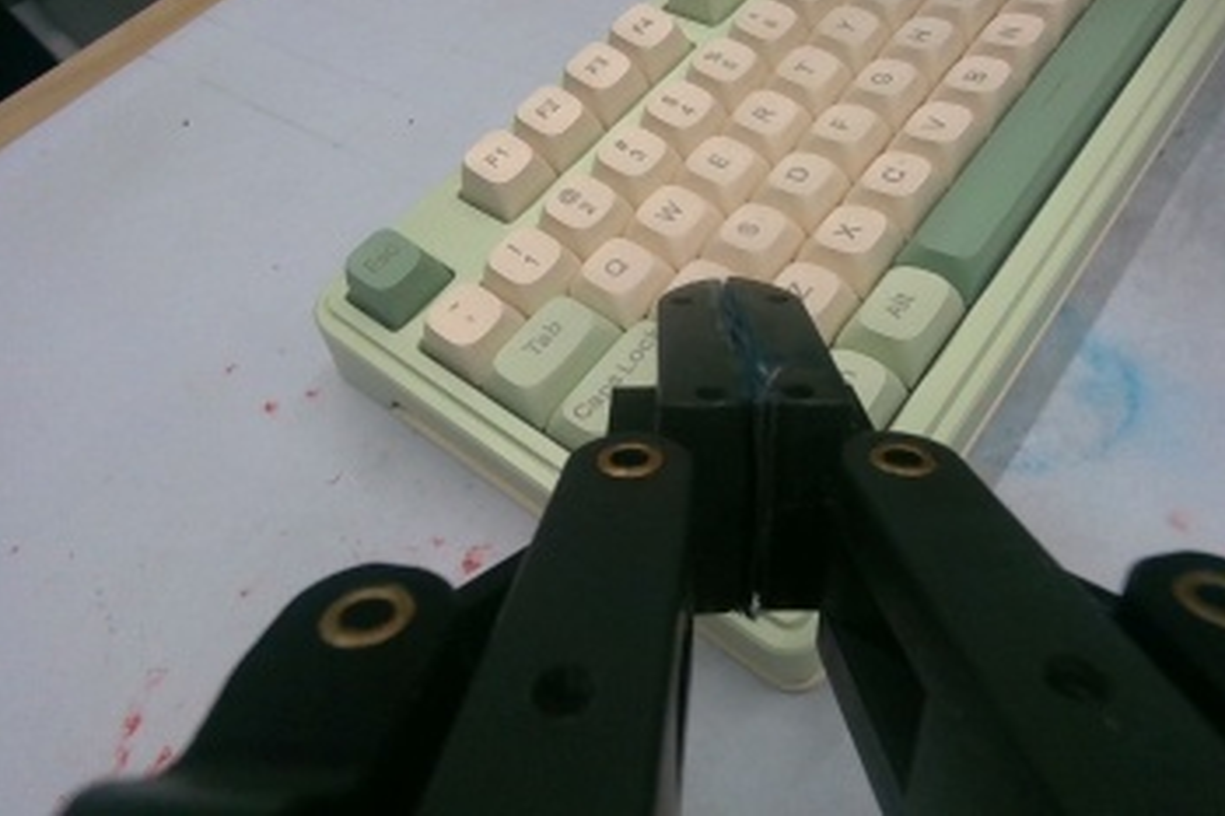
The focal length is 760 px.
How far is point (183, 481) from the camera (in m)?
0.197
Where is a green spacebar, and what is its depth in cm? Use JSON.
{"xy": [967, 232], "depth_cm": 15.6}
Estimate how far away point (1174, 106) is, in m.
0.182
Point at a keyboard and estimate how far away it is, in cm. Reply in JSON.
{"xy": [869, 141], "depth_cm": 17.6}
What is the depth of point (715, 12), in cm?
21.2
